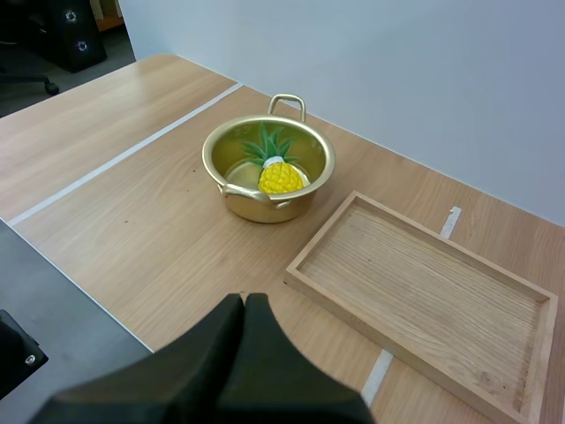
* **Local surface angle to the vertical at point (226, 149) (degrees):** 10
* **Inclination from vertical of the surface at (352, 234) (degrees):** 90
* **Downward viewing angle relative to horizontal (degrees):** 49
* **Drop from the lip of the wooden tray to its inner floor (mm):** 16
